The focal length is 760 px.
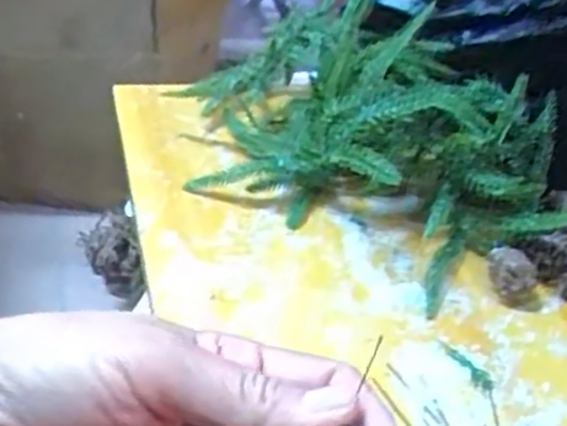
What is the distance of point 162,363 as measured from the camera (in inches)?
8.15

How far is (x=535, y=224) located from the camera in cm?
41.1

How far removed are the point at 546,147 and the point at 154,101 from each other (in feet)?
0.87

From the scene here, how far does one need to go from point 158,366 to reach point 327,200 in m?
0.27

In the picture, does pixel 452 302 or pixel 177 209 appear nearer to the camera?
pixel 452 302

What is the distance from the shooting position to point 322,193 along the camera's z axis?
462 mm

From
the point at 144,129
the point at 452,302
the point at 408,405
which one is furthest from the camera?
the point at 144,129

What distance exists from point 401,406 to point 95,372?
0.18m

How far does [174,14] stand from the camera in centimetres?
116.6

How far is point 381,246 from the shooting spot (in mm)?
433

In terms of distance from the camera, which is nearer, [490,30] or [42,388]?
[42,388]

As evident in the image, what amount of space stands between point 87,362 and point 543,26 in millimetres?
314

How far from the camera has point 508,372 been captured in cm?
37.0

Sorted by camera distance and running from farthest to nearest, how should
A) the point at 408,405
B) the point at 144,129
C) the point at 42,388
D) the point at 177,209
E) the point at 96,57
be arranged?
the point at 96,57
the point at 144,129
the point at 177,209
the point at 408,405
the point at 42,388

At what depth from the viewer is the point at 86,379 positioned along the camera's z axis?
0.659ft

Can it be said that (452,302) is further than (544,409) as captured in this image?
Yes

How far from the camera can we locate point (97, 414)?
20.1 cm

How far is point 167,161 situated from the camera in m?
0.48

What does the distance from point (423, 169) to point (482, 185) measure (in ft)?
0.16

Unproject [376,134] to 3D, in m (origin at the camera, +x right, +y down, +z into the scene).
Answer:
(0.053, -0.044, 0.423)

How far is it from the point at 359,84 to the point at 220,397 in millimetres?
265

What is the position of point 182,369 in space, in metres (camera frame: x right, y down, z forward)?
(-0.027, 0.043, 0.206)

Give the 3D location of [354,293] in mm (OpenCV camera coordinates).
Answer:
(39, 44, 408)
